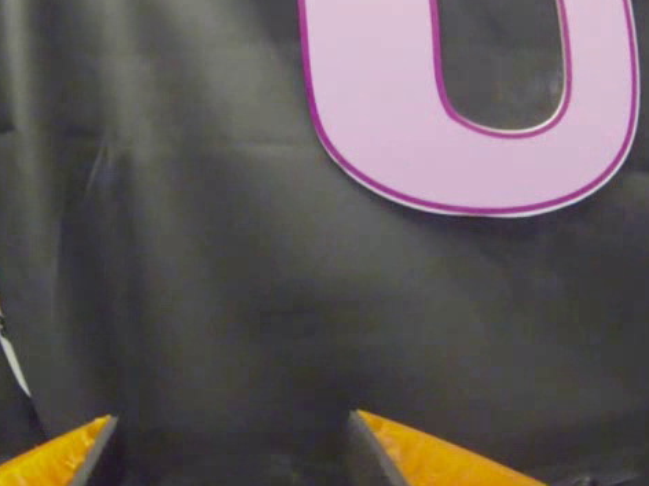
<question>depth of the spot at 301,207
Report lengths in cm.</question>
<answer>Approximately 33.9cm.</answer>
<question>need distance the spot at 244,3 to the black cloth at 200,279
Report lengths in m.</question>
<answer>Approximately 0.253m.</answer>
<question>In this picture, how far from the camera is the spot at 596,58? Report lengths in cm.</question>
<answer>Approximately 26.8cm.</answer>
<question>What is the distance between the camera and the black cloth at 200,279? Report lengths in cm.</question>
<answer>Approximately 35.1cm.</answer>
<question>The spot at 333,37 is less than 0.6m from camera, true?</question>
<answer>Yes.</answer>
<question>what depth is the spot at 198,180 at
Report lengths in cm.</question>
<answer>Approximately 33.3cm.</answer>
